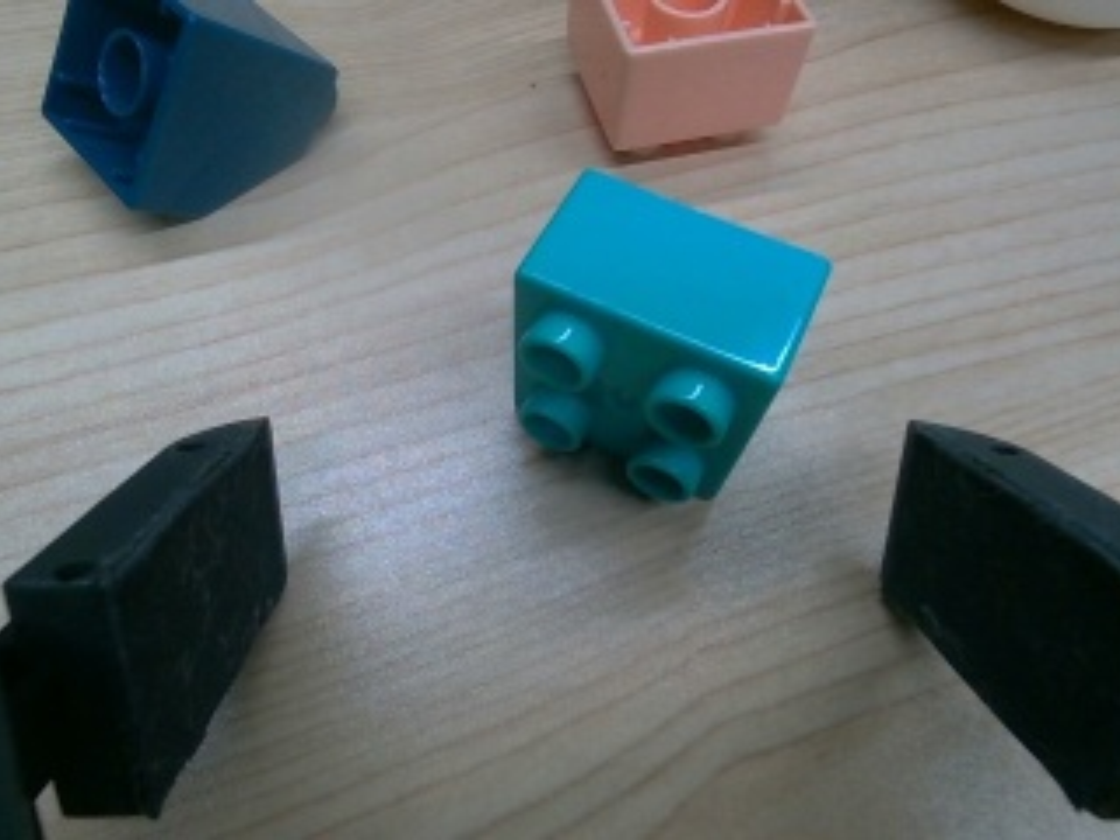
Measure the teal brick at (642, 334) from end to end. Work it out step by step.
Real size ~ 3.1 cm
Edge pixels: (516, 279), (775, 394)
Size in the image = sqrt((775 - 516)**2 + (394 - 279)**2) = 283 px
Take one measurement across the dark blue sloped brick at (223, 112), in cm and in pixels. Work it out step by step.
Real size ~ 4.7 cm
Edge pixels: (43, 112), (330, 112)
Size in the image = 330 - 43 = 287 px
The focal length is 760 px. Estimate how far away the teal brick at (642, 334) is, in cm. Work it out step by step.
Depth = focal length * real size / size in the image = 760 * 3.1 / 283 = 8.3 cm
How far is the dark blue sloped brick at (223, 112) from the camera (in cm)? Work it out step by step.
Depth = focal length * real size / size in the image = 760 * 4.7 / 287 = 12.4 cm
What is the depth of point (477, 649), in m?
0.098
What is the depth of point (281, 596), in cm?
10.1
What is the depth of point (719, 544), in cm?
10.4
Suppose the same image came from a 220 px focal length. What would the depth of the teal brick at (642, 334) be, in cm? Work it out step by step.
Depth = focal length * real size / size in the image = 220 * 3.1 / 283 = 2.4 cm
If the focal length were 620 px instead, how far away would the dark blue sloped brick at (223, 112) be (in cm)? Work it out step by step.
Depth = focal length * real size / size in the image = 620 * 4.7 / 287 = 10.2 cm
